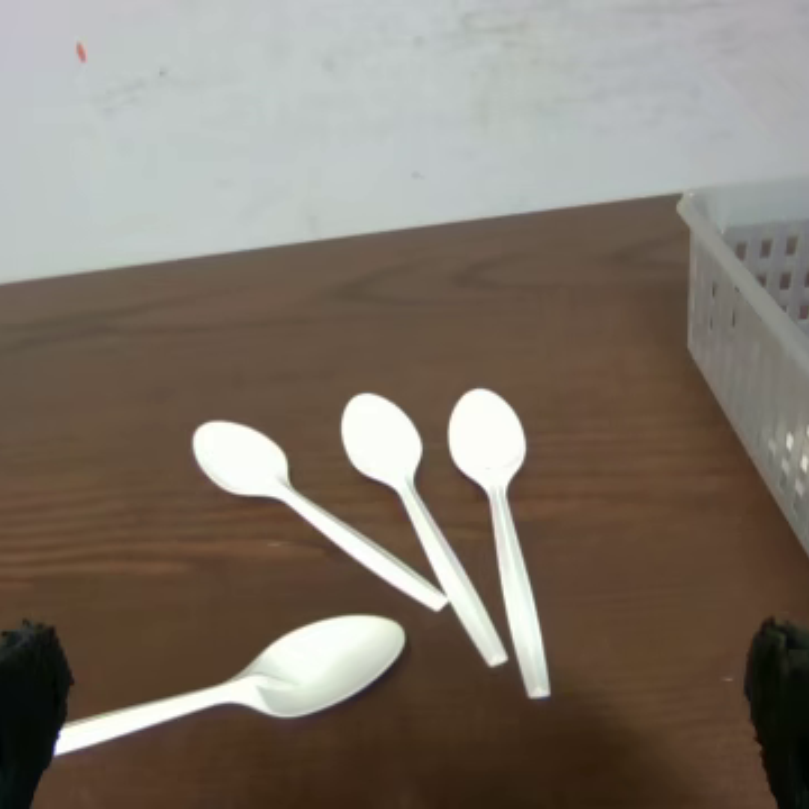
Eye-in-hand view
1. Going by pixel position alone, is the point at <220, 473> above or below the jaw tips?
The point at <220, 473> appears above the jaw tips in the picture.
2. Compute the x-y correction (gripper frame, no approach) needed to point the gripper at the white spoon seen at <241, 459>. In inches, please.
Move the gripper 3.2 inches left and 4.6 inches down.
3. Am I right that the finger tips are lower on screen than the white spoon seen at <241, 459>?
Yes.
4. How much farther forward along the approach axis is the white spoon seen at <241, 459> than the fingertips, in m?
It's 0.251 meters.
